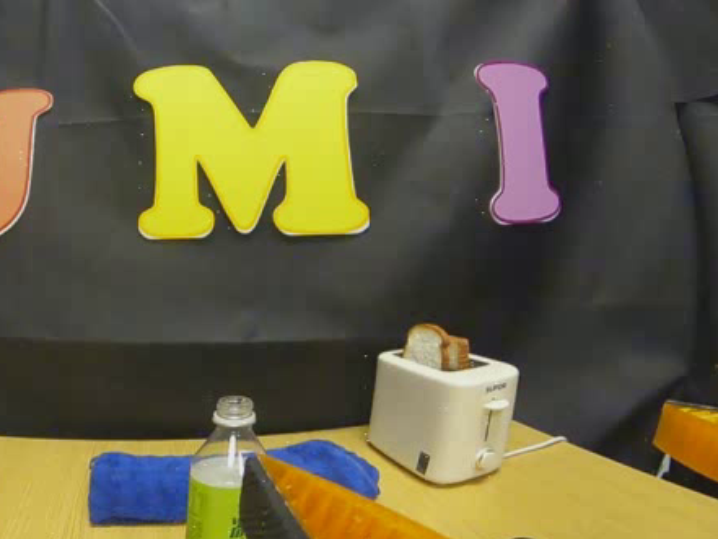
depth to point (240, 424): 0.320 m.
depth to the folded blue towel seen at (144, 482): 0.494 m.
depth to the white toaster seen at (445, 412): 0.579 m.
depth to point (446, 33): 0.771 m.
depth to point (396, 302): 0.751 m.
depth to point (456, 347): 0.647 m.
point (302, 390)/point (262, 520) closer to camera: Point (262, 520).
